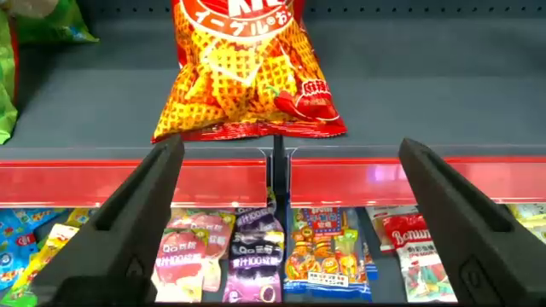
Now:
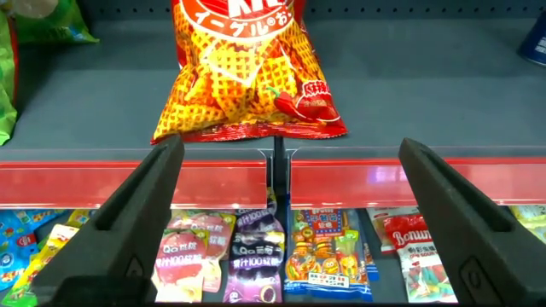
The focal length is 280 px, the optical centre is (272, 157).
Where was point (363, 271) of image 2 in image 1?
[362, 270]
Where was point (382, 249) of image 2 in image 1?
[381, 248]
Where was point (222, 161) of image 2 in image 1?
[222, 160]
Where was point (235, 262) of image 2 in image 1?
[235, 261]
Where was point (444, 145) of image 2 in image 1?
[444, 144]
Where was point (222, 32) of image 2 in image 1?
[222, 32]
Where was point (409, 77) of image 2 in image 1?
[408, 76]
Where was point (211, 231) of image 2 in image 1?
[210, 230]
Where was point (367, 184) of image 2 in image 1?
[366, 183]
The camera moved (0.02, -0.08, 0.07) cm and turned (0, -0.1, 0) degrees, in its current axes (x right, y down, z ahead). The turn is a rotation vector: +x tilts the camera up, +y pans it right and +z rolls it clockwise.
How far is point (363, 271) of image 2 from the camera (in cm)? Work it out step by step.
In image 1: (362, 270)
Lens distortion: small
Without the rotation = (362, 270) rotated by (0, 0.1, 0) degrees = (363, 270)
Shift in y = 270 − 271 = -1 px, too small to triangulate
Depth ≈ 57.6 cm
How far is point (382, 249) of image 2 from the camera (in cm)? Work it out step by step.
In image 1: (381, 248)
Lens distortion: small
Without the rotation = (381, 248) rotated by (0, 0.1, 0) degrees = (382, 248)
Shift in y = 248 − 249 = -1 px, too small to triangulate
Depth ≈ 61.0 cm
